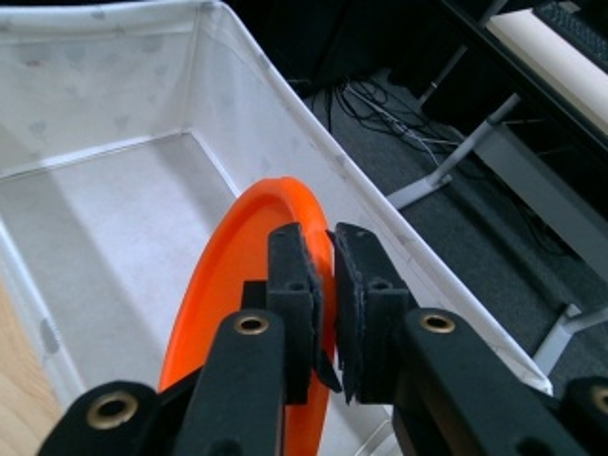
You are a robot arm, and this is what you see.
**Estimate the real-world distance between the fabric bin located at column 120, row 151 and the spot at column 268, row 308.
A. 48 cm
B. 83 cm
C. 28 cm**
A

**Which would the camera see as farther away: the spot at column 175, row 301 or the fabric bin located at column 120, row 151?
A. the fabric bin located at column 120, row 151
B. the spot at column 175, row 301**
A

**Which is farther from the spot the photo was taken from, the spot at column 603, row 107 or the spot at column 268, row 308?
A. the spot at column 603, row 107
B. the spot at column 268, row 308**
A

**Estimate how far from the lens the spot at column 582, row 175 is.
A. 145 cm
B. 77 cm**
A

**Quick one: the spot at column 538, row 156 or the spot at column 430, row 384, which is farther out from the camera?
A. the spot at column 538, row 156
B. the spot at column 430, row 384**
A

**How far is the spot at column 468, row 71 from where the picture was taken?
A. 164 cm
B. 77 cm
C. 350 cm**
A

